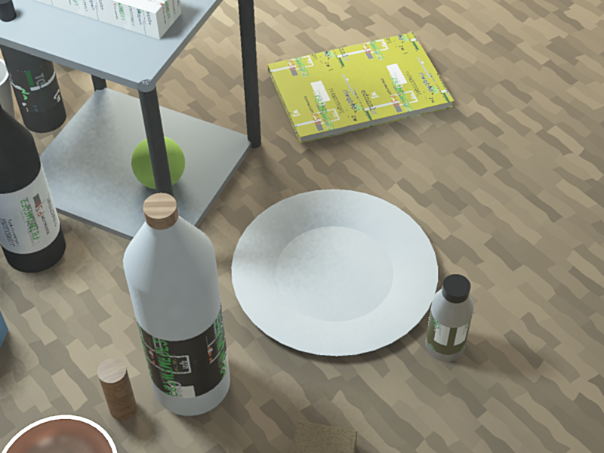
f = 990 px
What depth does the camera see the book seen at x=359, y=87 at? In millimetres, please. 1416
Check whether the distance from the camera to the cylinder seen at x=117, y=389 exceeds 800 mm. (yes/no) Yes
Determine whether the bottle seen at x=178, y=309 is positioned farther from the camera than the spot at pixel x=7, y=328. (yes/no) No
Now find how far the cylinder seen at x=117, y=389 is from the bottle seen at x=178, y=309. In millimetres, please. 162
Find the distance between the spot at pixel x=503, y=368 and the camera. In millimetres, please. 1141
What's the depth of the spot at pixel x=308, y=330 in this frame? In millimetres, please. 1163
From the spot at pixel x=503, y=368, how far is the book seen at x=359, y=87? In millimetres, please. 478
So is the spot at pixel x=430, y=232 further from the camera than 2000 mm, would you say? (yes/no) No
